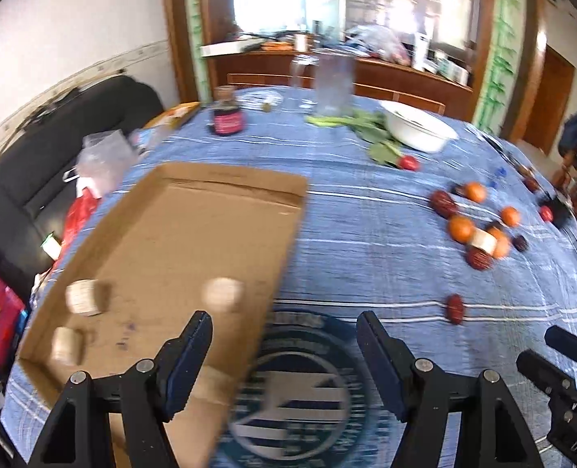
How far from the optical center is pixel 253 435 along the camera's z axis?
129 millimetres

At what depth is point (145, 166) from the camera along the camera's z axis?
0.345 meters

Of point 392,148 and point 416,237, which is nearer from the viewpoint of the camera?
point 416,237

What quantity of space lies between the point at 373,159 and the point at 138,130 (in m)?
0.971

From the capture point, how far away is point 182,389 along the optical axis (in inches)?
2.71

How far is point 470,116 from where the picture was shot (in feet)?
2.452

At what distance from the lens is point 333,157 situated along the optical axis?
33.9 centimetres

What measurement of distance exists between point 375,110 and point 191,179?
44.1 centimetres

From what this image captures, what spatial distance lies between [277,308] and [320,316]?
1.44 inches

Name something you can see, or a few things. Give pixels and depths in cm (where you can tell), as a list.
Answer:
- white bowl (419, 126): 33.6 cm
- dark jar (227, 116): 39.5 cm
- shallow cardboard tray (188, 234): 25.3 cm
- glass jug (333, 81)

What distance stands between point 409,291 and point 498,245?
14.4 cm

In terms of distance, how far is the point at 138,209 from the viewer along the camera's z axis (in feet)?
0.891

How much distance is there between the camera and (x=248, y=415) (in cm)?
14.0

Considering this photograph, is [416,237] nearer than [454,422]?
No

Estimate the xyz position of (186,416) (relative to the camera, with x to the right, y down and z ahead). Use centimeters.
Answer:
(-7.3, 13.0, 13.4)

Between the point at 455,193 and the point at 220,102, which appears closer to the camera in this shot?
the point at 455,193

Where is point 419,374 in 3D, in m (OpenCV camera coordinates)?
(0.043, 0.045, 0.065)

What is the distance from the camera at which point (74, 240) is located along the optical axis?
0.246 m
